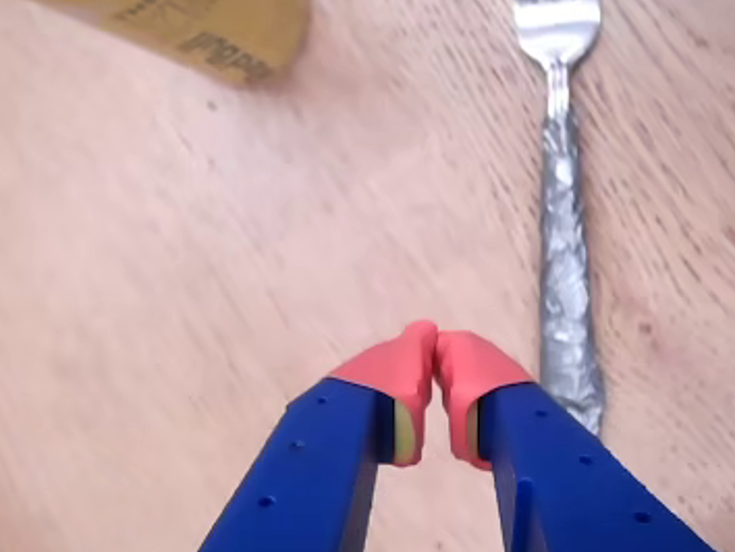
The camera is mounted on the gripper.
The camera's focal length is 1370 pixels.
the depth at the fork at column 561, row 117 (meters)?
About 0.368 meters
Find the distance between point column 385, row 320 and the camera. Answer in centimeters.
About 40.7 centimeters
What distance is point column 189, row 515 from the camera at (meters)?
About 0.452 meters
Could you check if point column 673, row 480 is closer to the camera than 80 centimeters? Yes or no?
Yes
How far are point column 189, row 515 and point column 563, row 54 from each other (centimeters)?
About 19.8 centimeters
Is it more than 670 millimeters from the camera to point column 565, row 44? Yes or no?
No
